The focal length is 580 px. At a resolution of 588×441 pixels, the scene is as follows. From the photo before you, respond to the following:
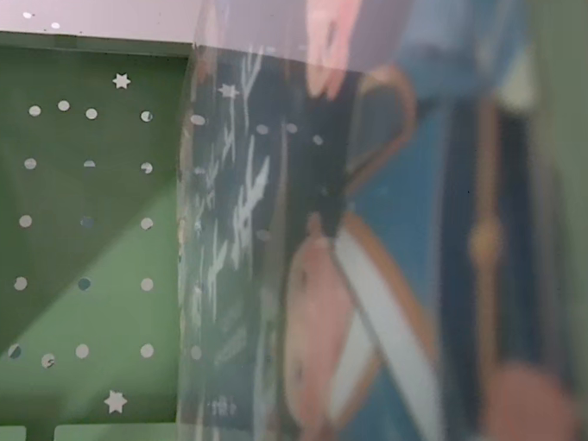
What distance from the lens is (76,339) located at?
25.6cm

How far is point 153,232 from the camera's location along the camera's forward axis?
285 millimetres

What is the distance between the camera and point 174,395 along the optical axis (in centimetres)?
26.1

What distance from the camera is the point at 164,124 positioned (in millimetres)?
309

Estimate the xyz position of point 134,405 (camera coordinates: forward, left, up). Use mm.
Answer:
(254, 73, -77)

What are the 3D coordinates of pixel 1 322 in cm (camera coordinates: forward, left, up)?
(24.8, 13.4, -4.4)

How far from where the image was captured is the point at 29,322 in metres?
0.252

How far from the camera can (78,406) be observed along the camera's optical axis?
24.6 cm

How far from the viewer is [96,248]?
27.4 centimetres

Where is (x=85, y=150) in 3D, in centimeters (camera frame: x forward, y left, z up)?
(29.0, 11.0, 3.4)

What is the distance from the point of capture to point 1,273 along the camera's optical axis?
10.07 inches

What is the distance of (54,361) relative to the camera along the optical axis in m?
0.249
